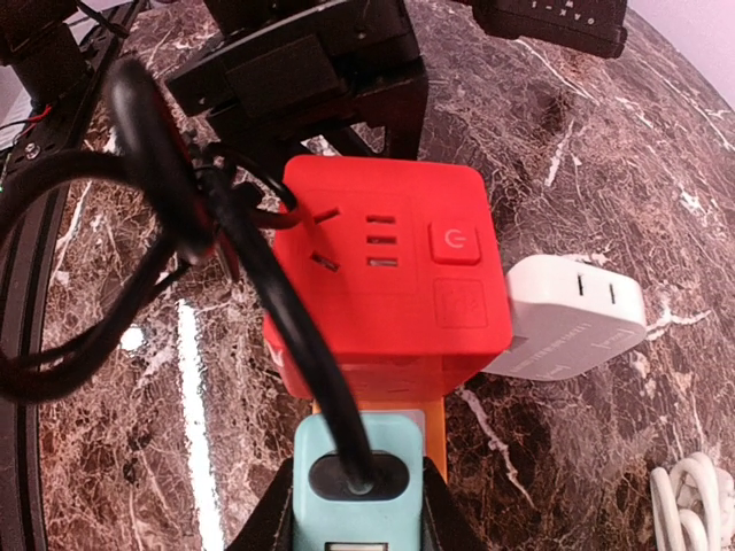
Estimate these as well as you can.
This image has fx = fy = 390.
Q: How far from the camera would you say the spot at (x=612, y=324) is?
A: Depth: 4.0 in.
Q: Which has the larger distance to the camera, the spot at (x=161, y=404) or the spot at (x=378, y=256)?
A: The spot at (x=161, y=404) lies farther out.
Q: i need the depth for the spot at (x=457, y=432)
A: The camera is 6.4 in from the spot at (x=457, y=432).
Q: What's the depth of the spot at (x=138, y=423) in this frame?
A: Maybe 6.3 in.
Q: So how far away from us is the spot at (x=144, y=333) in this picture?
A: Estimated at 7.1 in.
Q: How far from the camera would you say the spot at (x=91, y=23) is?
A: Somewhere near 13.7 in.
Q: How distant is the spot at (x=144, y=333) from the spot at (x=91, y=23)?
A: They're about 17.7 in apart.
